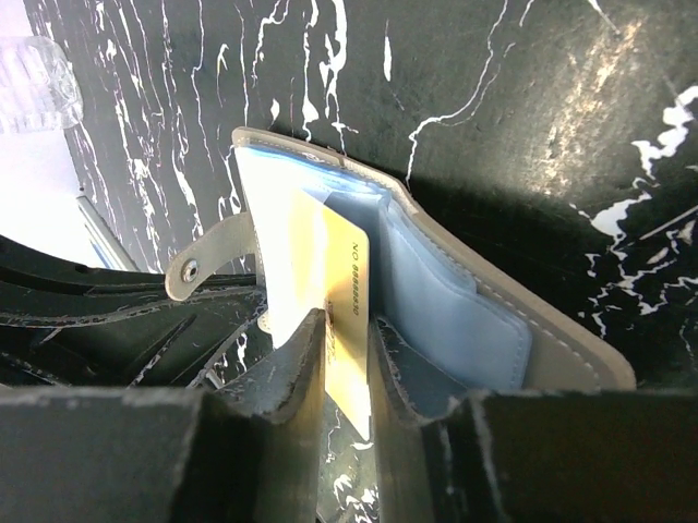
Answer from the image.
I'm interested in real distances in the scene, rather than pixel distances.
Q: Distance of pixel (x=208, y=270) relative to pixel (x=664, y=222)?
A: 6.0 inches.
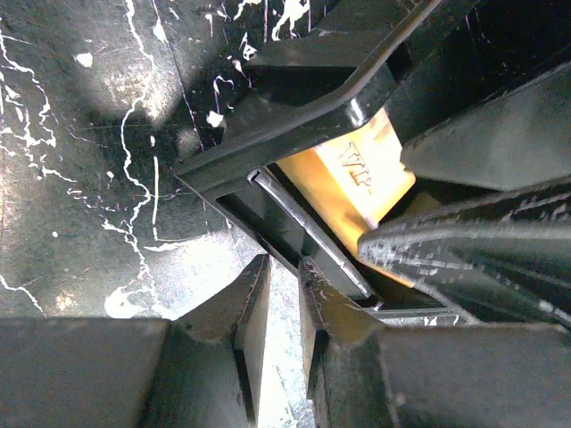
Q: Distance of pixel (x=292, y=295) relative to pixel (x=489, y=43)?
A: 7.3 inches.
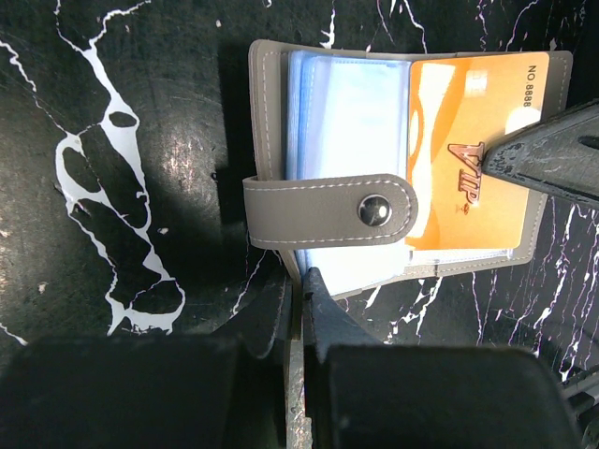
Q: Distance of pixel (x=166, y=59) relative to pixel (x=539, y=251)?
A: 10.1 inches.
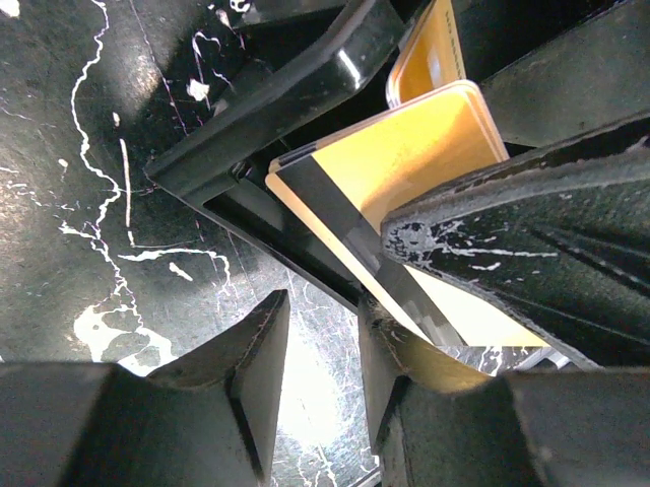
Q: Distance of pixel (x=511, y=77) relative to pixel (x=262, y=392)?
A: 4.4 inches.
